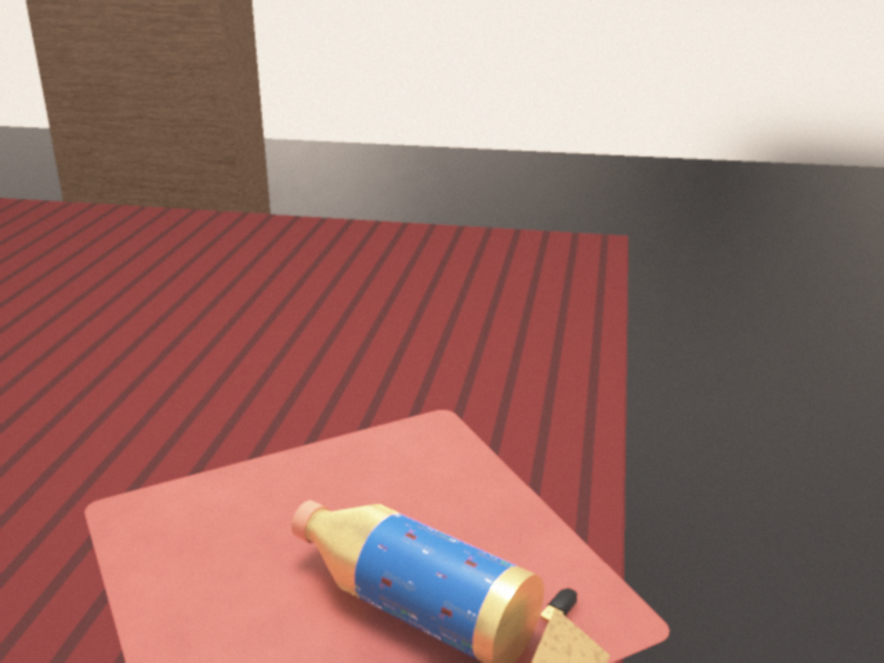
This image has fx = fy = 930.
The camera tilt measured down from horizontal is 26 deg.
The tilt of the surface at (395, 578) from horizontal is 59 deg.
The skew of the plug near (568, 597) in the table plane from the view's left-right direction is 54 deg.
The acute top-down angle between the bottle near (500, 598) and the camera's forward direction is 55 deg.
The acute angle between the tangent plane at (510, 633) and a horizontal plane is 90 deg.
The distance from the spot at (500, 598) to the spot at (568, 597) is 10 centimetres.
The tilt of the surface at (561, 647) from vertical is 55 deg.
